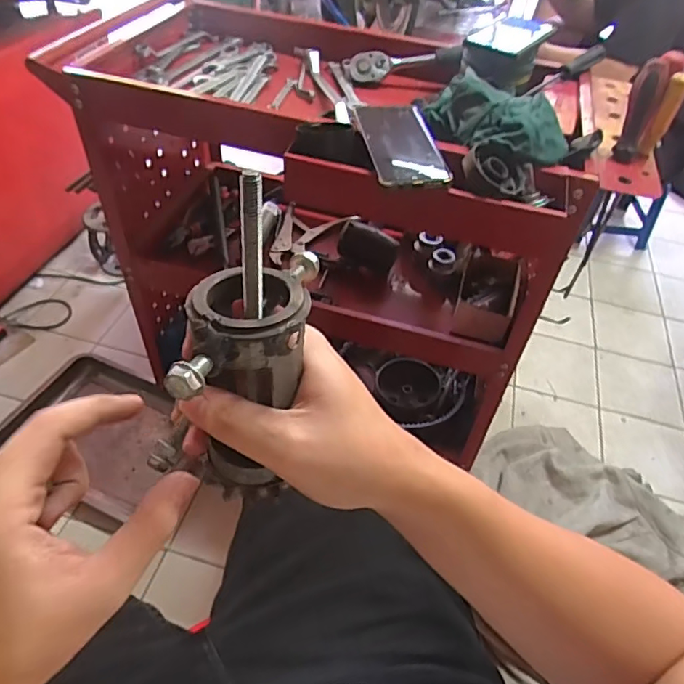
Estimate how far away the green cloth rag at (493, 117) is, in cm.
60.0
